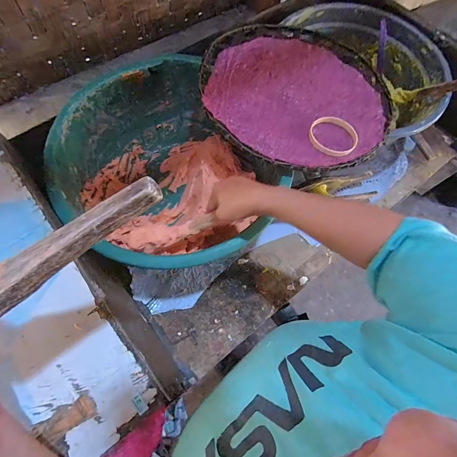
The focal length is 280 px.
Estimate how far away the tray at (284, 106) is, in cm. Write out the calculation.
Endpoints: (201, 99), (391, 99)
Real span ≈ 38.7 cm
Apparent span = 391 - 201 = 190 px
Depth = focal length · real span / apparent span = 280 · 38.7 / 190 = 57.0 cm
